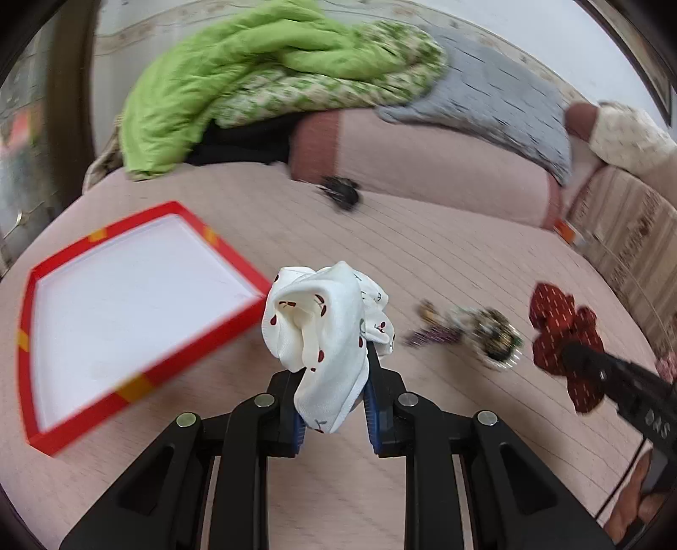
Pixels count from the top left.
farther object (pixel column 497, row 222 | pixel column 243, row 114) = pixel column 497, row 222
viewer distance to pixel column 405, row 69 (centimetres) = 42.9
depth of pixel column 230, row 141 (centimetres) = 50.2
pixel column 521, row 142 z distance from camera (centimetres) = 49.3
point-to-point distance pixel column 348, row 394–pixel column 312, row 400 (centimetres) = 1.3
